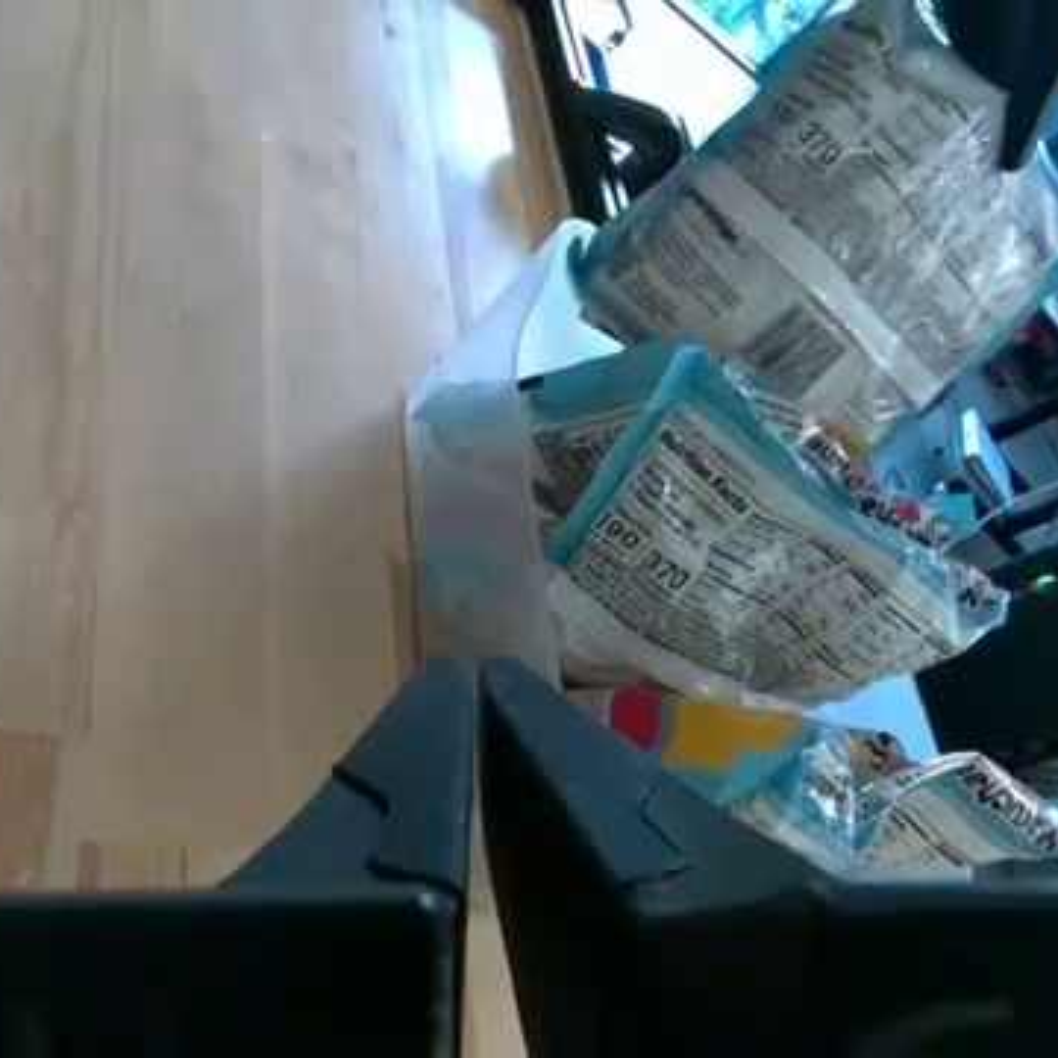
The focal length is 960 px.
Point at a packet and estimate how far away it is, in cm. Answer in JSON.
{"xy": [839, 248], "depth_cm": 25.1}
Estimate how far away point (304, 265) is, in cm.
33.1
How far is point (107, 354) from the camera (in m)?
0.261
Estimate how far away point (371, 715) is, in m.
0.264
